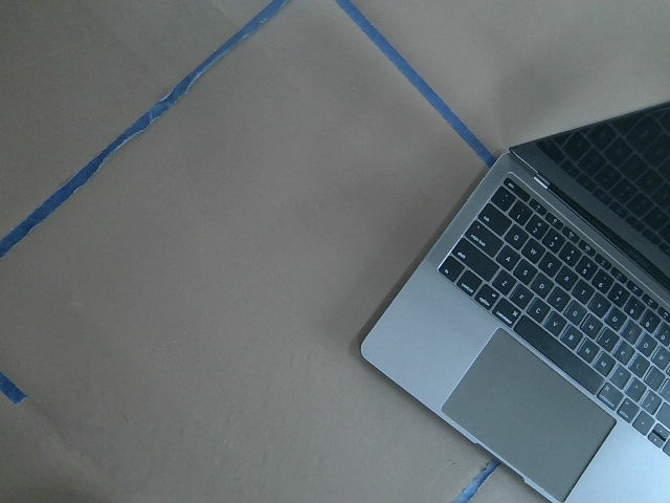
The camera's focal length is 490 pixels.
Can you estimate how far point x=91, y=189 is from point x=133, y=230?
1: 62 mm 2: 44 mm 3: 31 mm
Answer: 2
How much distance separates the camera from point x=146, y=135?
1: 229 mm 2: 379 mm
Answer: 2
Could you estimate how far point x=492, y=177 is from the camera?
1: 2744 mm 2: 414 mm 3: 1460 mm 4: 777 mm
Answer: 2
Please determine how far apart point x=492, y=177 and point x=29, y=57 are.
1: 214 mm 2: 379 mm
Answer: 2
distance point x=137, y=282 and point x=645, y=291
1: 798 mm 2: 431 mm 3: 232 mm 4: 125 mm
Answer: 2
